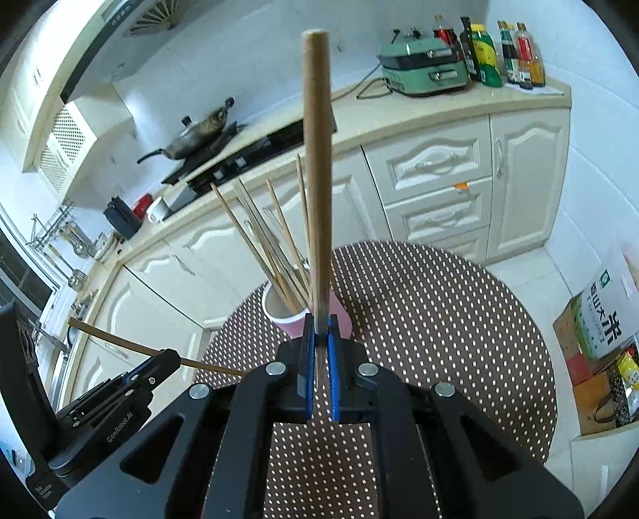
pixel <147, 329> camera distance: 1.010m
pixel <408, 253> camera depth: 0.383m
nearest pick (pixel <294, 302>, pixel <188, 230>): pixel <294, 302>
